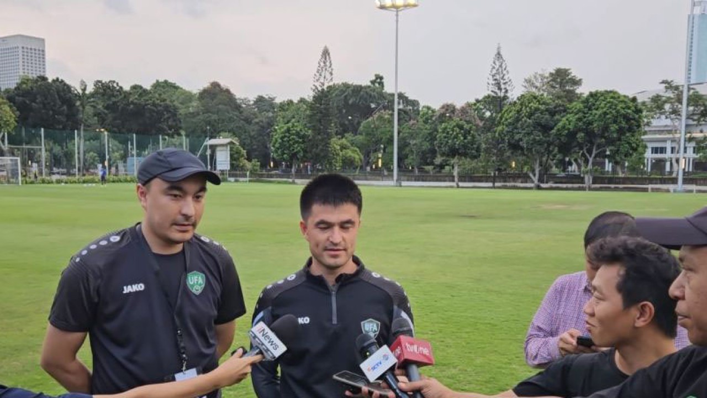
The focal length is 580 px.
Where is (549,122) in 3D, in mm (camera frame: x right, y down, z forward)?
(16986, -6570, 49906)

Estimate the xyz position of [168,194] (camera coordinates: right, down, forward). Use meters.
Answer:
(-0.93, -0.02, 2.89)

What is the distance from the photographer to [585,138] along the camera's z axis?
47.4m

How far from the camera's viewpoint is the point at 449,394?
7.22 ft

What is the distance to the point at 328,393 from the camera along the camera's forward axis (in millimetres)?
2875

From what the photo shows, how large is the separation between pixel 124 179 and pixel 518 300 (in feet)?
178

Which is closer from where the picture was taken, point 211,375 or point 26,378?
point 211,375

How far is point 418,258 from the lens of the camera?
11953mm

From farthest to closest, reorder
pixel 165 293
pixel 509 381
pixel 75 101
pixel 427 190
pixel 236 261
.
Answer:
pixel 75 101, pixel 427 190, pixel 236 261, pixel 509 381, pixel 165 293

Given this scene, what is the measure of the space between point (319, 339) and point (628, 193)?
139 ft

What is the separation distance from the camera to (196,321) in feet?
9.48

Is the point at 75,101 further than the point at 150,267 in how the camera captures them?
Yes

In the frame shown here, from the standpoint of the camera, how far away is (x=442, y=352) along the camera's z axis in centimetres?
607

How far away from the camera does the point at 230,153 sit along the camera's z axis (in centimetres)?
7031

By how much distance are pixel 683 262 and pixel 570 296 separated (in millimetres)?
1500

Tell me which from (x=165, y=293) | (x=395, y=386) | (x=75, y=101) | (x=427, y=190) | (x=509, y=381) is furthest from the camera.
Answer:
(x=75, y=101)

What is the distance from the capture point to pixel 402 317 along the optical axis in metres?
2.96

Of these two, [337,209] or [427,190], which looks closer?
[337,209]

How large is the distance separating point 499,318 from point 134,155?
60.9m

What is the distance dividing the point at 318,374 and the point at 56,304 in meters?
1.30

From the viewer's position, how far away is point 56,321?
107 inches

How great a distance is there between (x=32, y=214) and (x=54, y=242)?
810cm

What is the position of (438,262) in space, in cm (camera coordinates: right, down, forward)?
(171, 127, 1161)
